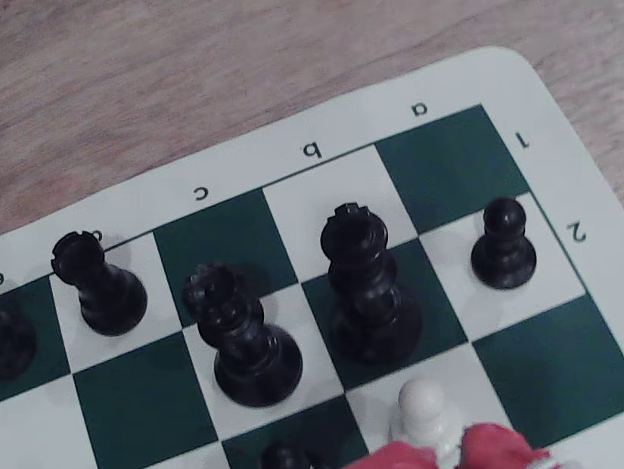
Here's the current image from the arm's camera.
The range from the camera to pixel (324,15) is 0.32 m.
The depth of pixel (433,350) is 0.25 m.
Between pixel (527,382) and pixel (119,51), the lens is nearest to pixel (527,382).
